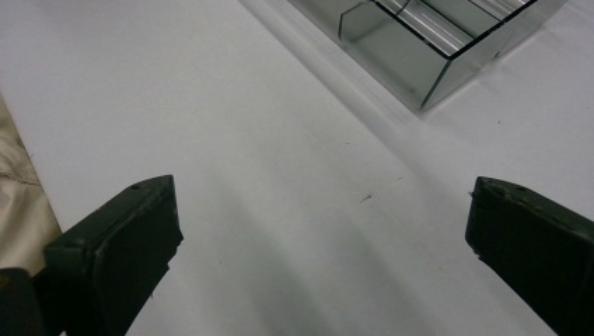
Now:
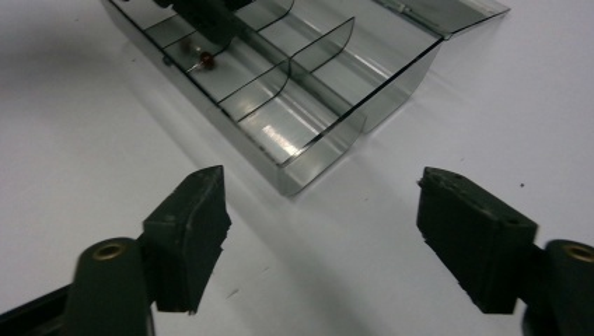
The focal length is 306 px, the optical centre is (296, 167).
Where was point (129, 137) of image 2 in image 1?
[247, 47]
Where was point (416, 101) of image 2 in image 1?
[549, 30]
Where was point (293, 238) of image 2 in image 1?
[424, 153]
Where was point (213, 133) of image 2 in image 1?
[332, 49]
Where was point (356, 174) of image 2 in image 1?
[486, 97]
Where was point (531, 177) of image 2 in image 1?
out of view
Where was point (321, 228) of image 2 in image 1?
[453, 146]
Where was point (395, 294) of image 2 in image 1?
hidden
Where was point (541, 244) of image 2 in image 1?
out of view
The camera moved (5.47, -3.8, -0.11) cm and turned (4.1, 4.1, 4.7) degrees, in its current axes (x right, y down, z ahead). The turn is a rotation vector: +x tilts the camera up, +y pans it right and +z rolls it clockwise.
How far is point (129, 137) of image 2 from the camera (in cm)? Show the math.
Match in image 1: (247, 47)
Lens distortion: small
Corrected for the turn = (247, 47) rotated by (-4.1, -4.1, -4.7) degrees = (217, 75)
Parallax in x = 217 − 129 = 88 px
Pixels from centre = 217 − 296 = -79 px
Depth = (focal length × move right − pixels from centre × move ahead) ÷ parallax = (306 × 5.47 − (-79) × (-0.11)) ÷ 88 = (1673.82 − 8.69) ÷ 88 = 1665.13 ÷ 88 = 18.9 cm
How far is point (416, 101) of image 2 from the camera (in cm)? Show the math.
Match in image 1: (549, 30)
Lens distortion: small
Corrected for the turn = (549, 30) rotated by (-4.1, -4.1, -4.7) degrees = (497, 44)
Parallax in x = 497 − 416 = 81 px
Pixels from centre = 497 − 296 = 201 px
Depth = (focal length × move right − pixels from centre × move ahead) ÷ parallax = (306 × 5.47 − 201 × (-0.11)) ÷ 81 = (1673.82 − (-22.11)) ÷ 81 = 1695.93 ÷ 81 = 20.9 cm
